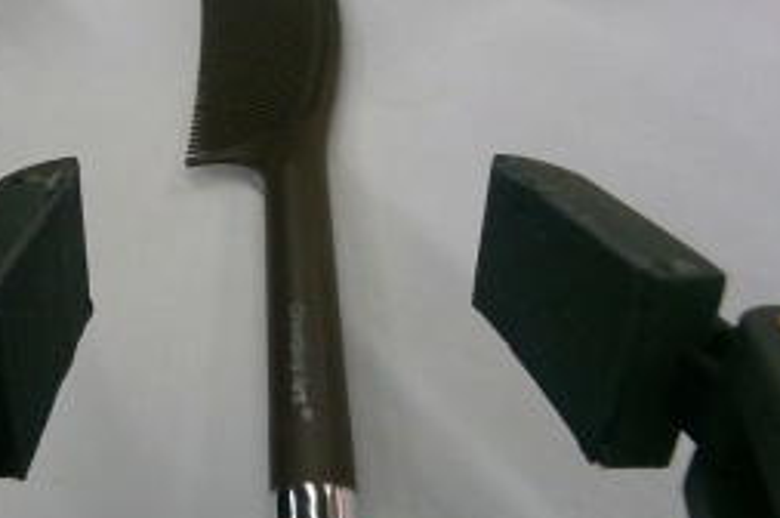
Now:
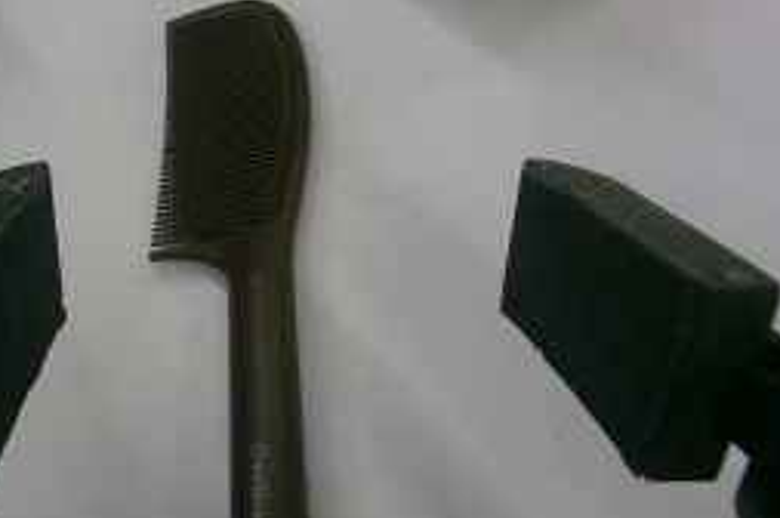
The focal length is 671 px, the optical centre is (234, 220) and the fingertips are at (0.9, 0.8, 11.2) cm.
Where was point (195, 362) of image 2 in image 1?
[231, 256]
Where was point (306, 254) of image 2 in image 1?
[338, 156]
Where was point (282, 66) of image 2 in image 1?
out of view
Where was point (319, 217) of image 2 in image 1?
[350, 124]
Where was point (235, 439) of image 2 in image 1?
[272, 320]
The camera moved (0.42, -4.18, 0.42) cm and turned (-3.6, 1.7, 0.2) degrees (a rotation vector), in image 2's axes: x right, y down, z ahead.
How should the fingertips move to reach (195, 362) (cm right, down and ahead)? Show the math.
Same point in image 1: (231, 256)
Lens distortion: small
With the camera's turn undone = (231, 256) rotated by (3.6, -1.7, -0.2) degrees = (211, 214)
Parallax in y = 214 - 362 = -148 px
Pixels from centre = 214 - 220 = -6 px
Depth = (focal length * move down - pixels from centre * move ahead) / parallax = (671 * (-4.18) - (-6) * 0.42) / (-148) = (-2804.78 - (-2.52)) / (-148) = -2802.26 / (-148) = 18.9 cm
Right of the camera = (x - centre x) * depth / focal length = (195 - 234) * 18.9 / 671 = -1.1 cm
Down from the camera = (y - centre y) * depth / focal length = (362 - 220) * 18.9 / 671 = 4.0 cm
From the fingertips = (right, down, depth) - fingertips = (-1.1, 4.0, 18.9) - (0.9, 0.8, 11.2) = (-2.0, 3.2, 7.7) cm
Is that point where the fingertips would close? no
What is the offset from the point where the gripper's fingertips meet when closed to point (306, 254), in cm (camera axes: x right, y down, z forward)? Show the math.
Same point in image 1: (338, 156)
Lens distortion: small
With the camera's turn undone = (338, 156) rotated by (3.6, -1.7, -0.2) degrees = (318, 113)
Parallax in y = 113 - 254 = -141 px
Pixels from centre = 113 - 220 = -107 px
Depth = (focal length * move down - pixels from centre * move ahead) / parallax = (671 * (-4.18) - (-107) * 0.42) / (-141) = (-2804.78 - (-44.94)) / (-141) = -2759.84 / (-141) = 19.6 cm
Right of the camera = (x - centre x) * depth / focal length = (306 - 234) * 19.6 / 671 = 2.1 cm
Down from the camera = (y - centre y) * depth / focal length = (254 - 220) * 19.6 / 671 = 1.0 cm
From the fingertips = (right, down, depth) - fingertips = (2.1, 1.0, 19.6) - (0.9, 0.8, 11.2) = (1.2, 0.2, 8.4) cm
Is that point where the fingertips would close? no
